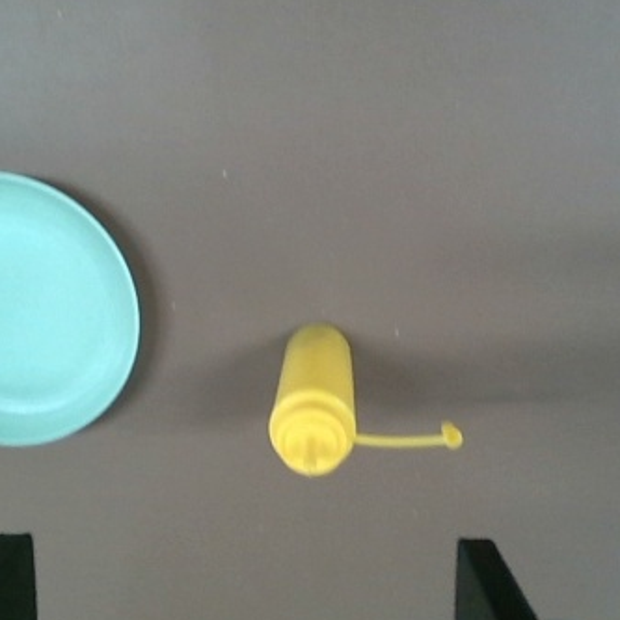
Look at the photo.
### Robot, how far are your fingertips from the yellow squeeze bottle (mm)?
Roughly 219 millimetres.

